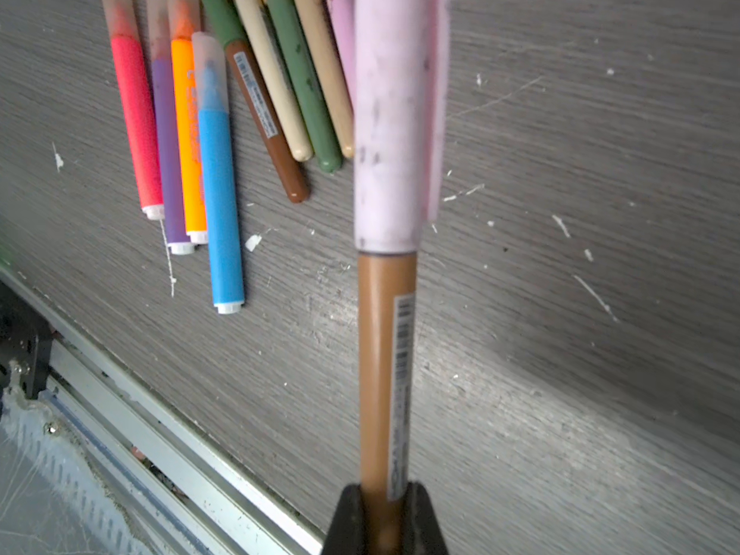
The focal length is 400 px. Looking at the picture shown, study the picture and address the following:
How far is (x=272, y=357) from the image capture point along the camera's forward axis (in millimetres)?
215

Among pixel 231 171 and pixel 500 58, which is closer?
pixel 500 58

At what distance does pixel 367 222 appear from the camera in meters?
0.07

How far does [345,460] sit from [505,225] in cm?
12.9

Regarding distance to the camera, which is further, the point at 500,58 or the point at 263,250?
the point at 263,250

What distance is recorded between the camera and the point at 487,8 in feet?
0.49

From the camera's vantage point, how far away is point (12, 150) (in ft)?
1.07

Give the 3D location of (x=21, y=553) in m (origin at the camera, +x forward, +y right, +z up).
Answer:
(0.363, -0.305, -0.227)

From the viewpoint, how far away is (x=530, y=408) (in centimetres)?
15.4

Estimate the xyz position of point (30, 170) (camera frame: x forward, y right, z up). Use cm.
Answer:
(31.4, -25.8, 7.6)

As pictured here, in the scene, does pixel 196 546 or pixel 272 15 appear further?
pixel 196 546

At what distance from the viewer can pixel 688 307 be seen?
128 millimetres

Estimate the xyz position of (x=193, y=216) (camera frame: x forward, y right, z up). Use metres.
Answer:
(0.215, -0.093, 0.030)

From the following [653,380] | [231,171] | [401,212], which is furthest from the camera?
[231,171]

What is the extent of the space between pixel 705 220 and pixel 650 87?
0.145ft

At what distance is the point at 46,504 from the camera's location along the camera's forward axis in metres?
0.33

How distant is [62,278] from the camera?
30.5 centimetres

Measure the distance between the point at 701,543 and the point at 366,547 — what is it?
0.408 feet

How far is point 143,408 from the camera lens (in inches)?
10.81

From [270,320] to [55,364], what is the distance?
0.717 ft

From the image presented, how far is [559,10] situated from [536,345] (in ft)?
0.37

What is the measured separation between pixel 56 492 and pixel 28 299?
14.4cm

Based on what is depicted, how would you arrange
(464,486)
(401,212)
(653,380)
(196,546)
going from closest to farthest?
(401,212) < (653,380) < (464,486) < (196,546)
